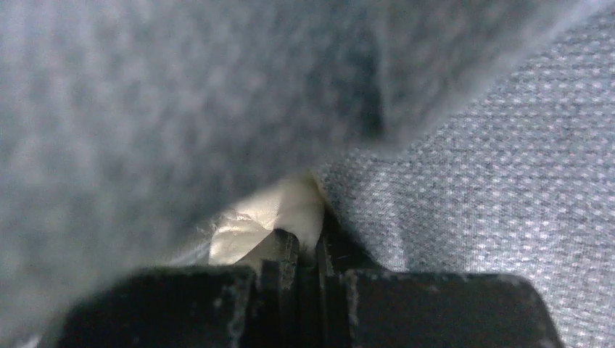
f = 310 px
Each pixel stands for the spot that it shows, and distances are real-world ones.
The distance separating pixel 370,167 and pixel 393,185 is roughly 1.0 cm.
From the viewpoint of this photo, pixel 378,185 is 11.4 cm away.
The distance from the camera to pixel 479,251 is 10.9 cm.
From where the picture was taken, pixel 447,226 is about 11.0 cm away.
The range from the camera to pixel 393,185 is 11.4 cm.
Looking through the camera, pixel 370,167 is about 11.5 cm away.
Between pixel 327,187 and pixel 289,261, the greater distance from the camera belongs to pixel 327,187.
